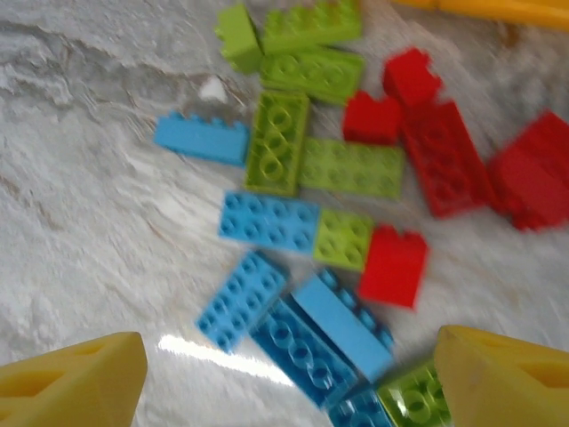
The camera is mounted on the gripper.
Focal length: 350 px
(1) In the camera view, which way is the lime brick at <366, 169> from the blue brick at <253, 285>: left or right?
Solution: right
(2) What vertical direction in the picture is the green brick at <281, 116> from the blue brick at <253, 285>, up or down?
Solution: up
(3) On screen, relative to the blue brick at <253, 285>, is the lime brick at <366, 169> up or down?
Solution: up
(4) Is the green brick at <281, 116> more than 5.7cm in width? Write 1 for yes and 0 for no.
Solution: 0
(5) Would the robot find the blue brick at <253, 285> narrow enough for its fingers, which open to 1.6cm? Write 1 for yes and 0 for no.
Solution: 0
